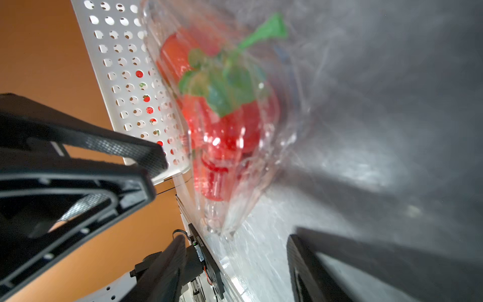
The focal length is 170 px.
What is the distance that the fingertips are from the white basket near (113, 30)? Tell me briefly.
About 256 mm from the white basket near (113, 30).
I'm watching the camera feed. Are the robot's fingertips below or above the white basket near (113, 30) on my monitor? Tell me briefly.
In the 2D image, the robot's fingertips are below the white basket near (113, 30).
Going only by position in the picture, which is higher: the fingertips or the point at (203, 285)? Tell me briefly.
In the picture, the fingertips appear higher than the point at (203, 285).
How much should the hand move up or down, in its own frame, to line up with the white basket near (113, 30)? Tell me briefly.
It's 114 mm up in the gripper's frame.
